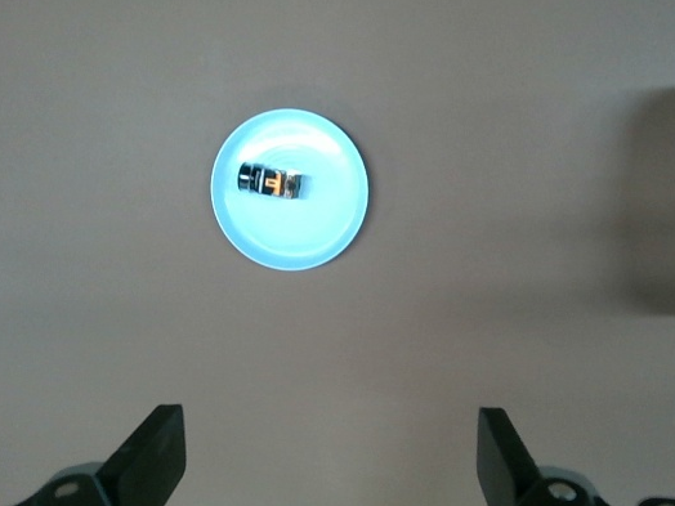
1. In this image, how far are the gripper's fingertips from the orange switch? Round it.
43 cm
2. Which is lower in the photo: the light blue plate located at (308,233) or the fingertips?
The fingertips
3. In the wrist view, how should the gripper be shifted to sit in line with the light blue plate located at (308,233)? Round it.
Left by 5 cm; up by 4 cm
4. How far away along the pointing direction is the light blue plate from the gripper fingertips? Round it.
43 cm
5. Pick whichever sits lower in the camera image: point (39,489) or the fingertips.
Point (39,489)
